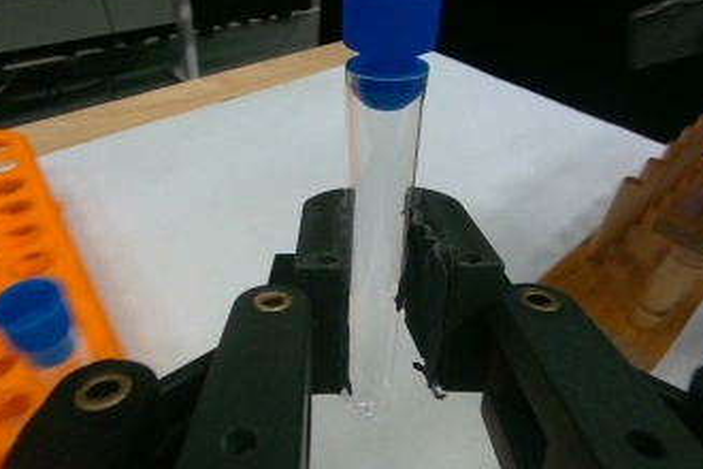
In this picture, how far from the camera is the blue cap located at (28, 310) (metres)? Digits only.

0.110

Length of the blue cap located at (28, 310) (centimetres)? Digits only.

2.1

